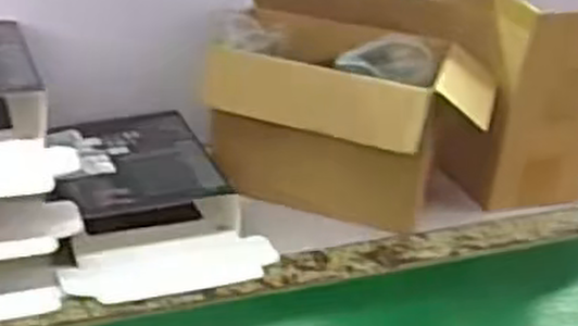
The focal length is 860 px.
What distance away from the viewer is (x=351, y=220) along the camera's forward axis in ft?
2.90

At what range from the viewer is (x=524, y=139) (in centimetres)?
90.8

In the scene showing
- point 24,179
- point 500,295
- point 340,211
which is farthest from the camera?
point 500,295

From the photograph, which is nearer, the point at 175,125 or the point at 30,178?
the point at 30,178

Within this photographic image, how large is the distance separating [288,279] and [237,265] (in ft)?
0.17

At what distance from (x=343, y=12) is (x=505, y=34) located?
6.80 inches

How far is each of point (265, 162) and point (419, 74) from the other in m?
0.18

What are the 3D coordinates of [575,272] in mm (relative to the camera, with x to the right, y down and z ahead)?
(335, 128, 993)

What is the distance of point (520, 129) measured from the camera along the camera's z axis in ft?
2.96

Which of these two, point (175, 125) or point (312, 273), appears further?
point (175, 125)

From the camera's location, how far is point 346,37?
930mm

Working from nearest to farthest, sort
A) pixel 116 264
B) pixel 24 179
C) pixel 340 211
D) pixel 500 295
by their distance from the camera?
pixel 24 179 → pixel 116 264 → pixel 340 211 → pixel 500 295

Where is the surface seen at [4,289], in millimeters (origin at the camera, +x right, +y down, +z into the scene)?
(-247, 110, 750)

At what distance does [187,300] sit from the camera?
76.6cm

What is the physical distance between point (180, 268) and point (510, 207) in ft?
1.29

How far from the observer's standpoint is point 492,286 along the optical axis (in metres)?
1.03

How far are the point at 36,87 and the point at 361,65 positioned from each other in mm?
293

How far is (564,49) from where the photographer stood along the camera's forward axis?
2.824 ft

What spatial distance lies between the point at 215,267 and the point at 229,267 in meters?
0.01

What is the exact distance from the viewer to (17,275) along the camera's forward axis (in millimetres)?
756

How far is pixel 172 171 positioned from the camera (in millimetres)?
879

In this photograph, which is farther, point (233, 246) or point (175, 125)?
point (175, 125)

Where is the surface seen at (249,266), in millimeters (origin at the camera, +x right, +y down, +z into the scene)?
(-37, 98, 809)
